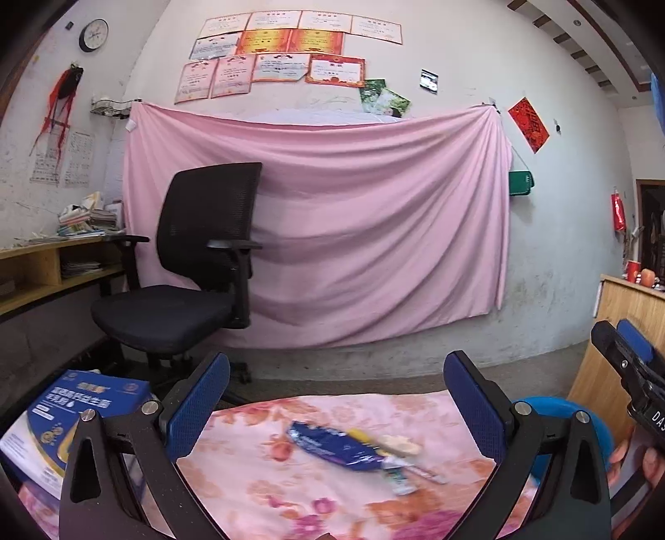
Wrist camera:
Operator: For point (453, 99) and point (176, 193), whose distance to the camera is larger?
Robot: Point (453, 99)
Operator: Estimate the true distance between point (147, 114) and point (453, 99).
Robot: Approx. 1560 mm
Operator: What's the distance to point (395, 276) from the camera position?
Robot: Approx. 1094 mm
Operator: Which lies at the greater depth: point (447, 435) or point (147, 114)?
Robot: Point (147, 114)
